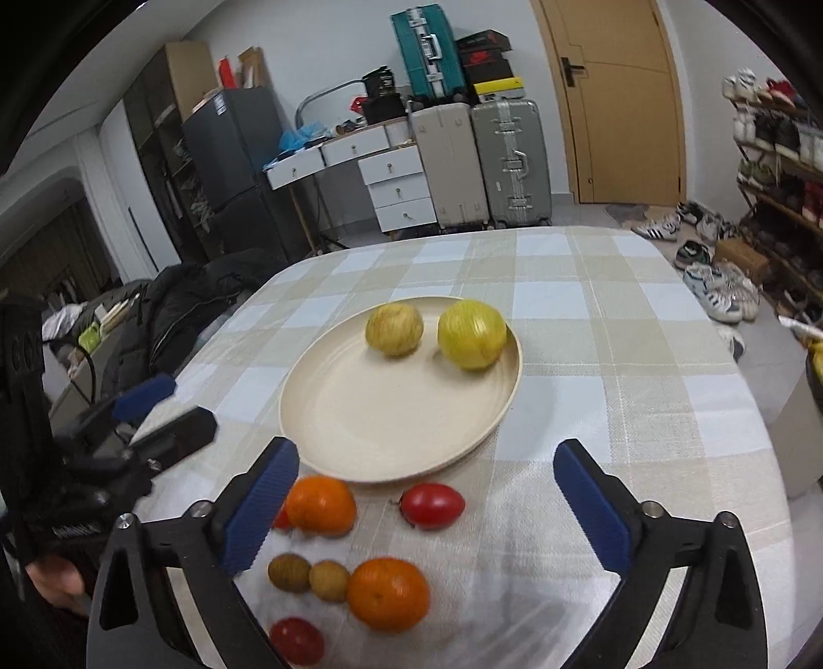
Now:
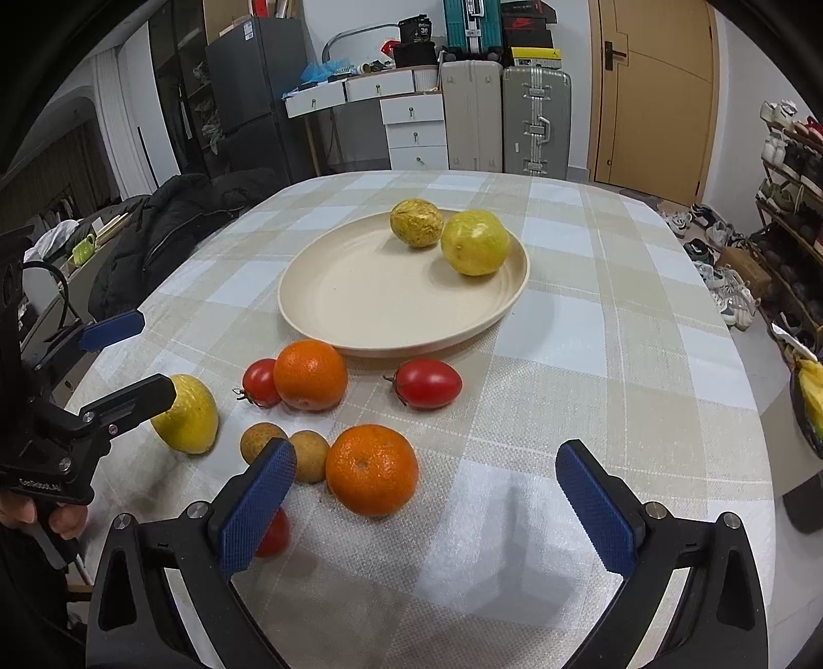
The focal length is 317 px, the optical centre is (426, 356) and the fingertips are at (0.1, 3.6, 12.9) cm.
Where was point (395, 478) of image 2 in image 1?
[409, 604]
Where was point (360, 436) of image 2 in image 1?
[374, 570]
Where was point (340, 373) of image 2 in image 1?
[349, 506]
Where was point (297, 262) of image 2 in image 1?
[293, 376]
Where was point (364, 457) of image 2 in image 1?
[380, 591]
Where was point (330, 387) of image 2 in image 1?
[341, 520]
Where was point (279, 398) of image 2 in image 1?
[296, 526]
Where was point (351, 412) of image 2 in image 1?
[364, 534]
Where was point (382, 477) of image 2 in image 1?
[397, 604]
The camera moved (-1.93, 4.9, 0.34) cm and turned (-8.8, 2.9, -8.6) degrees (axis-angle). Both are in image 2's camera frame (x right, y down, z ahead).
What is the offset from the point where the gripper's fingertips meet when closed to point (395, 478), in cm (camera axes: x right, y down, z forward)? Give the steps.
Match in image 1: (409, 604)
Lens distortion: too large to triangulate
Estimated depth ≈ 13.5 cm
Right of the camera ≈ -1.4 cm
Down from the camera ≈ 5.5 cm
Offset = (right, down, depth) - fingertips = (-1.4, 5.5, 13.5) - (0.1, 3.6, 12.9) = (-1.5, 1.9, 0.6) cm
Would closing now pinch that exact spot? no
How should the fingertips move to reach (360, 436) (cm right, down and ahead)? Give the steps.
Match in image 1: (374, 570)
Lens distortion: too large to triangulate
Estimated depth ≈ 14.4 cm
Right of the camera ≈ -3.1 cm
Down from the camera ≈ 3.8 cm
Offset = (right, down, depth) - fingertips = (-3.1, 3.8, 14.4) - (0.1, 3.6, 12.9) = (-3.2, 0.2, 1.5) cm
Would closing now pinch that exact spot? maybe
